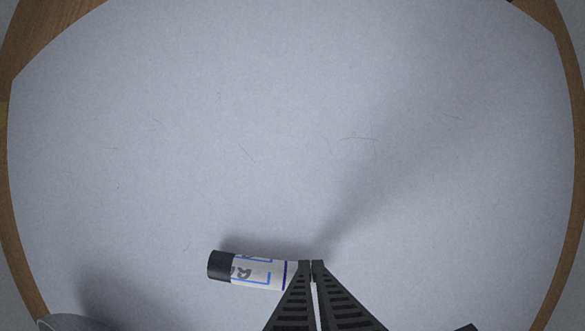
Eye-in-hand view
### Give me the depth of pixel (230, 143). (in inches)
5.4 inches

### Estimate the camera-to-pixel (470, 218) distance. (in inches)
5.6 inches

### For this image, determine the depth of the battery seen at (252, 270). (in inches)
4.9 inches

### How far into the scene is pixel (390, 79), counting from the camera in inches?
5.3 inches

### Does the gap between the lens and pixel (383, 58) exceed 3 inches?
Yes

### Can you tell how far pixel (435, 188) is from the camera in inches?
5.5 inches

